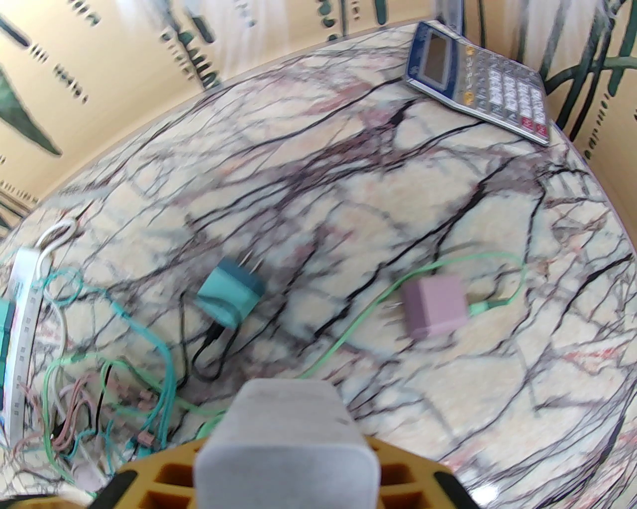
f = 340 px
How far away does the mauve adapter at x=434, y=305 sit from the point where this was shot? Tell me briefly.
It's 21 cm away.
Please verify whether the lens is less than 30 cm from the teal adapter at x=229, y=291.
yes
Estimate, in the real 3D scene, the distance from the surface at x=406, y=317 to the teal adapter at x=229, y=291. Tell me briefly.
Best guess: 14 cm.
